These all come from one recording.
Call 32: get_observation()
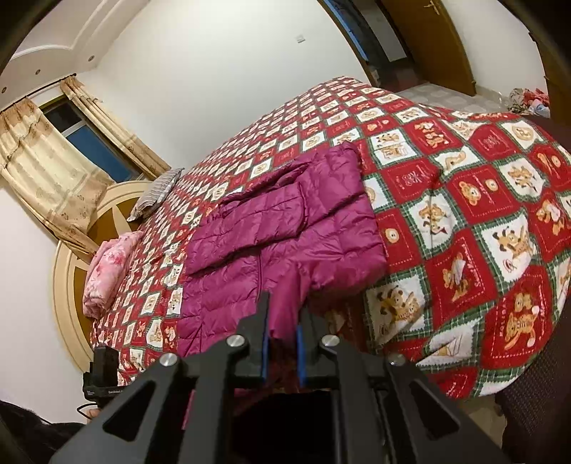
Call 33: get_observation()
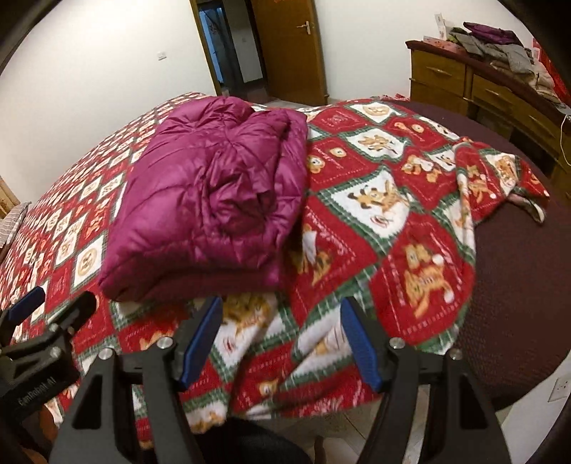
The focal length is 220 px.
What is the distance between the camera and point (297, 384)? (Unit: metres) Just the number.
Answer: 0.14
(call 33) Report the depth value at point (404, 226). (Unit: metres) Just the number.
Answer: 0.15
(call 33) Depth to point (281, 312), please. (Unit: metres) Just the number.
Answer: 0.20
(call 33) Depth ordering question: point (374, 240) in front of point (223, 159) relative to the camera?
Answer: yes
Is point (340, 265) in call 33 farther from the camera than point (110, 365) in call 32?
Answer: no
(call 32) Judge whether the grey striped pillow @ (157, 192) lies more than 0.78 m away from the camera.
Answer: yes
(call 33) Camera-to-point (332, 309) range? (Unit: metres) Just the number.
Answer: 0.14
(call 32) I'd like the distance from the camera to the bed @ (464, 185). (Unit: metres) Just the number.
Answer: 0.21
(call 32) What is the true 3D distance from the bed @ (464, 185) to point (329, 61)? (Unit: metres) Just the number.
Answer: 2.36
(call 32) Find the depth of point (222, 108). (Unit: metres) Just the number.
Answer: 2.03
